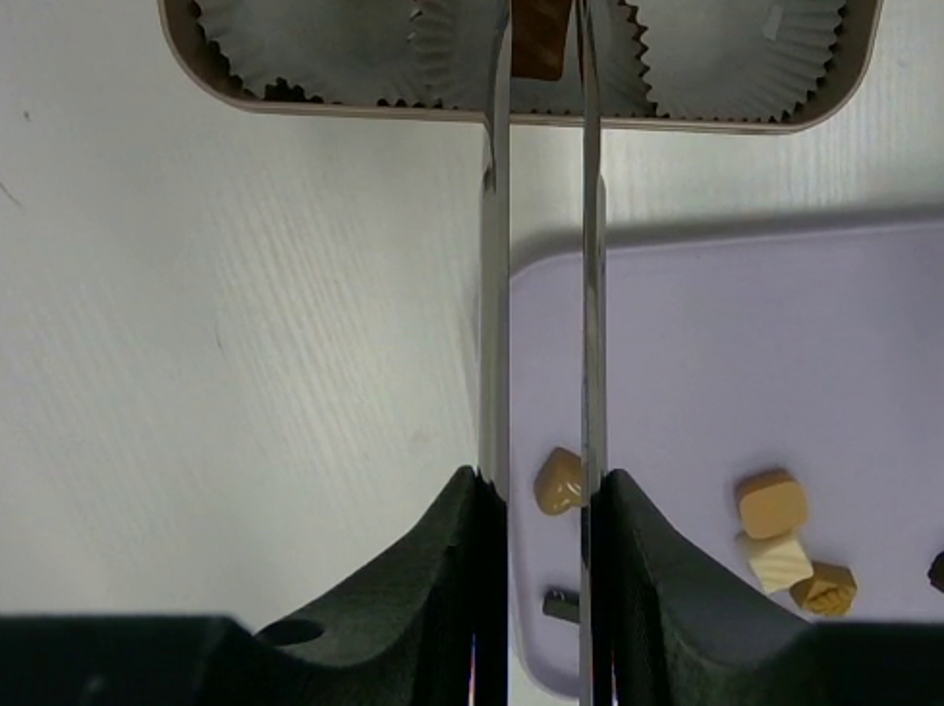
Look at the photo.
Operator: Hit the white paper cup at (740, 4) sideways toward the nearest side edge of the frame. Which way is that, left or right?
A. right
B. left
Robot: A
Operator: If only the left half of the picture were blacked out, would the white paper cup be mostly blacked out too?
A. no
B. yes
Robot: A
